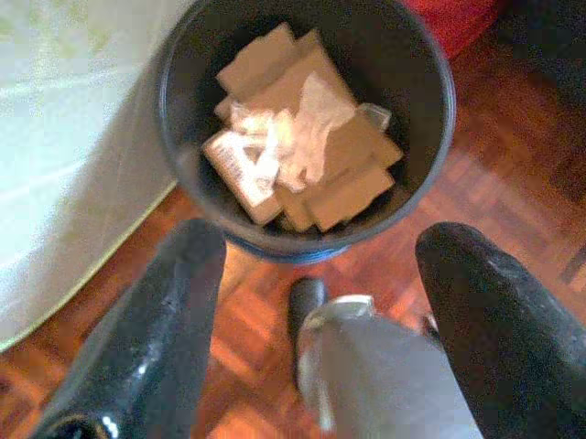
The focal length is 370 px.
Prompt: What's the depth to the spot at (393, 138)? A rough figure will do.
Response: 50 centimetres

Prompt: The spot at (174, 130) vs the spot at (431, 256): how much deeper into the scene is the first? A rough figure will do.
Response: 28 centimetres

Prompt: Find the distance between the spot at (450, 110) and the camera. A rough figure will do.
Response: 37 centimetres

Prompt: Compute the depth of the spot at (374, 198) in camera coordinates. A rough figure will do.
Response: 45 centimetres

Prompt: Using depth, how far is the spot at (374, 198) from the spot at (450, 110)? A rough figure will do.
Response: 13 centimetres

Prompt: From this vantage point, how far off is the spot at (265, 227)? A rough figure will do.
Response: 50 centimetres

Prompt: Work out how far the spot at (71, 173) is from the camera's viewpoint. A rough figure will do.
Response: 36 centimetres

